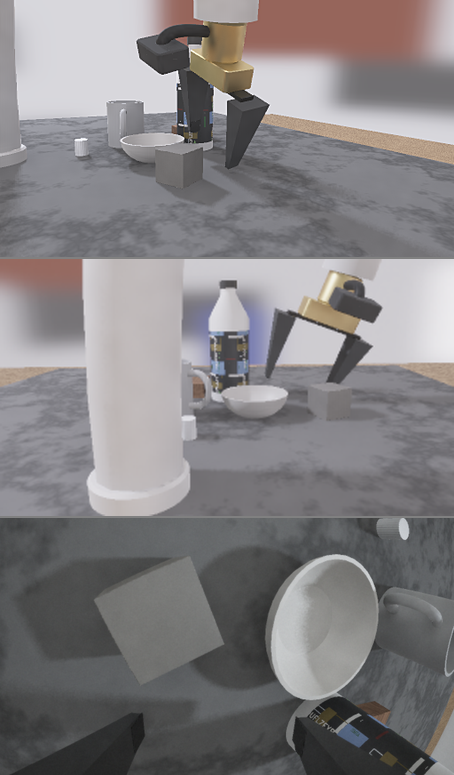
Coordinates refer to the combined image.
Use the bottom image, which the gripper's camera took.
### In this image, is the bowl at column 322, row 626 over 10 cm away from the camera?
yes

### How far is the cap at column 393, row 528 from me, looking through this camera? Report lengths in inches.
6.8 in

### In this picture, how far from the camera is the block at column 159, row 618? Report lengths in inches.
4.1 in

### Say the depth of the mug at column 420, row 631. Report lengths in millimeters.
172 mm

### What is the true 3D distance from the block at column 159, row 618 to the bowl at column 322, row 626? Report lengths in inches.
5.4 in

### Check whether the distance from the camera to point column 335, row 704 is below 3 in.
no

